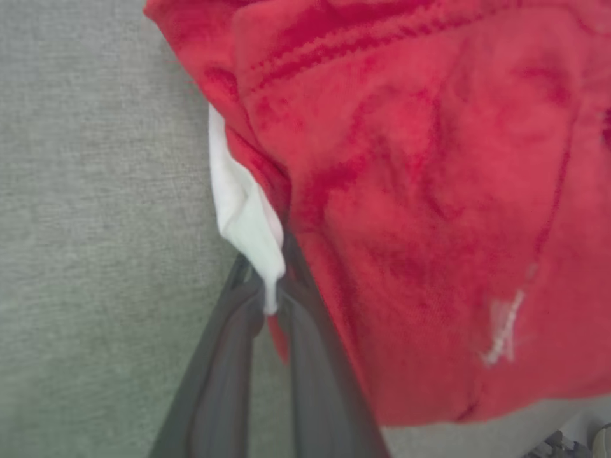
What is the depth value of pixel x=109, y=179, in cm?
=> About 11.2 cm.
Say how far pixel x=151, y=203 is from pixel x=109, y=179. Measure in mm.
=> About 18 mm.
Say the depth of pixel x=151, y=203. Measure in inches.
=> About 4.5 in.
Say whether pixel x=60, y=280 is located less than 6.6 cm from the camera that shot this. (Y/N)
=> N.
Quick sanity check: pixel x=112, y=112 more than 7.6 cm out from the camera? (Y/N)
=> Y.
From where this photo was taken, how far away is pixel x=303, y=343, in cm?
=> About 6.8 cm.
